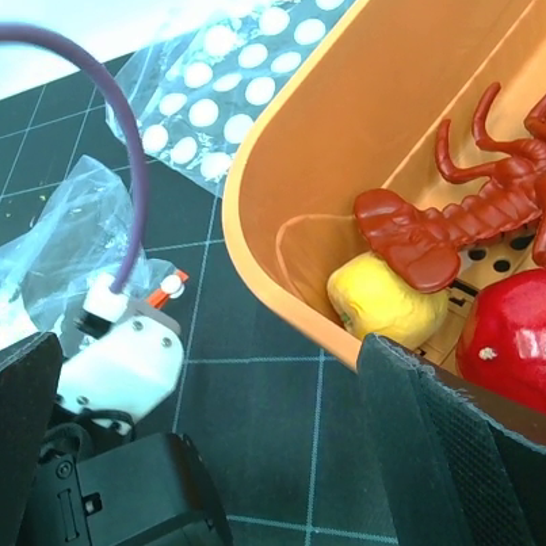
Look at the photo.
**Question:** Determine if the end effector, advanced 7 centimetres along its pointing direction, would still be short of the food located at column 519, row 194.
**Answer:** Yes.

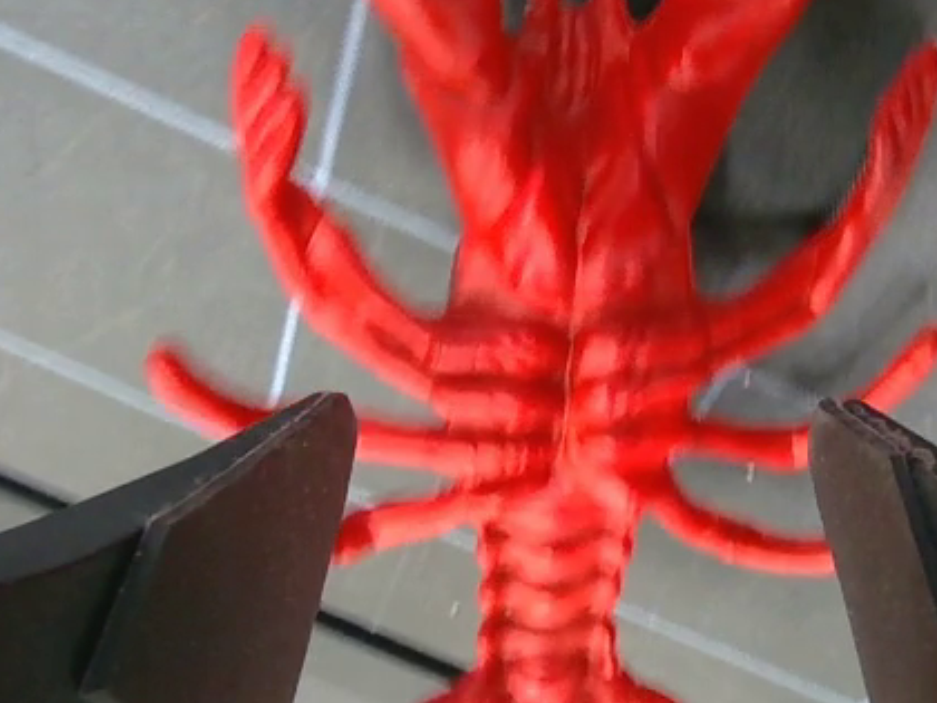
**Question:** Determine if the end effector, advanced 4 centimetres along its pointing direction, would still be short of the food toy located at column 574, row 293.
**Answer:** No.

